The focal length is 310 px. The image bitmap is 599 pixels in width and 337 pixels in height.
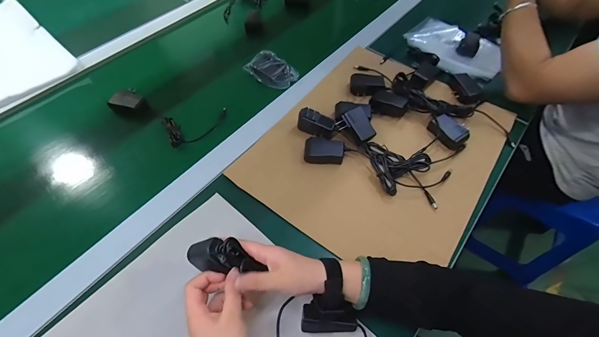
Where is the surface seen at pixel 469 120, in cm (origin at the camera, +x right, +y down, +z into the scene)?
(34.5, -9.7, 63.3)

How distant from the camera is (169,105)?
75.8 centimetres

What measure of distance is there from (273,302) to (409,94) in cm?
47.7

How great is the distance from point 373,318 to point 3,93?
87.0 cm

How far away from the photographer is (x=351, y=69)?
730mm

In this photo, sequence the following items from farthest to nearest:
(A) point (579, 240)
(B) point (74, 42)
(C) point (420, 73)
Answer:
(B) point (74, 42)
(A) point (579, 240)
(C) point (420, 73)

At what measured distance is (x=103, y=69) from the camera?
0.770 meters

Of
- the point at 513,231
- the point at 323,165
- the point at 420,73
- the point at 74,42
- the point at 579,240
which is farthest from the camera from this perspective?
the point at 513,231

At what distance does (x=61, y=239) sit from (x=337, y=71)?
0.660 meters

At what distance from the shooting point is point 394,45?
747 mm

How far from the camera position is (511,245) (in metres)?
1.204

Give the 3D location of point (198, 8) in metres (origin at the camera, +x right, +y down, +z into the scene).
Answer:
(-0.285, -0.453, 0.883)

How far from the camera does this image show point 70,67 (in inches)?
28.07

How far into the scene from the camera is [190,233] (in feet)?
1.628

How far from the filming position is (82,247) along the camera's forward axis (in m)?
0.597

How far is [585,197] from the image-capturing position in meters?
0.785

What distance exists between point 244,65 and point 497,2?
764mm

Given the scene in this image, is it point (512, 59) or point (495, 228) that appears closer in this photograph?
point (512, 59)

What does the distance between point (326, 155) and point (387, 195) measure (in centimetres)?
12.7

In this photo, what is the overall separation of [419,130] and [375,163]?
0.469 ft

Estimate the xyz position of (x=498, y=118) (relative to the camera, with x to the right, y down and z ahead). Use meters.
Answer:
(0.403, -0.102, 0.631)

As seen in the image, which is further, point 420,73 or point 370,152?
point 420,73

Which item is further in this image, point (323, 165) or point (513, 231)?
point (513, 231)
